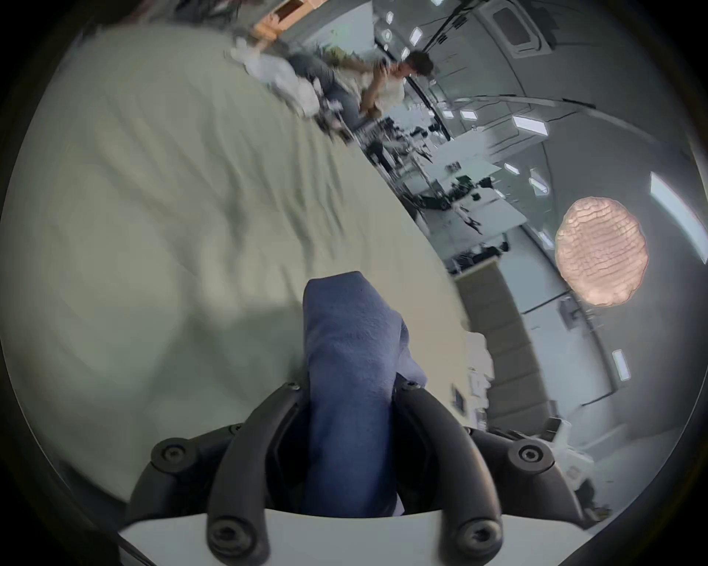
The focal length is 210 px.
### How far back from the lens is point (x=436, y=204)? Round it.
267 cm

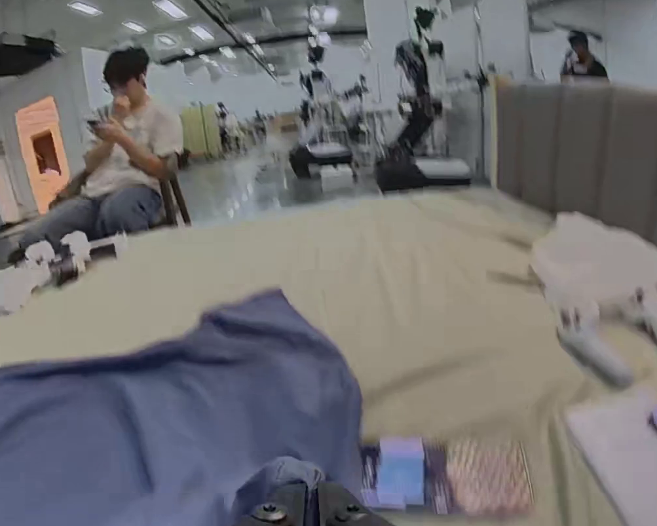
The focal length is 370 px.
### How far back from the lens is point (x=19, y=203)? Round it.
598 cm

